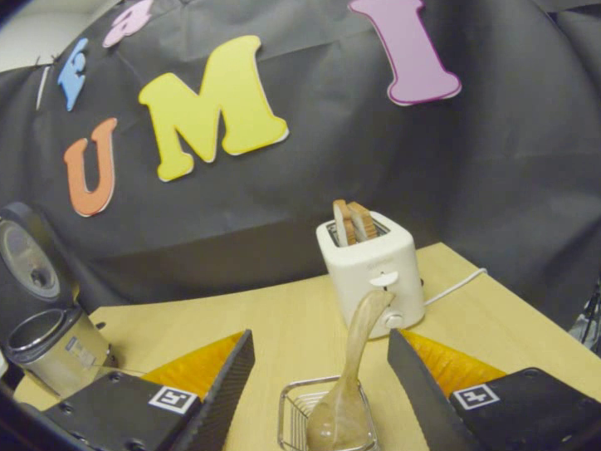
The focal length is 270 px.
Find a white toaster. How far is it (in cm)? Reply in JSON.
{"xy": [373, 263], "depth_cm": 33.9}
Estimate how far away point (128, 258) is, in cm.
68.4
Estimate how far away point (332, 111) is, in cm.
47.7
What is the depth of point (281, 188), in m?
0.556
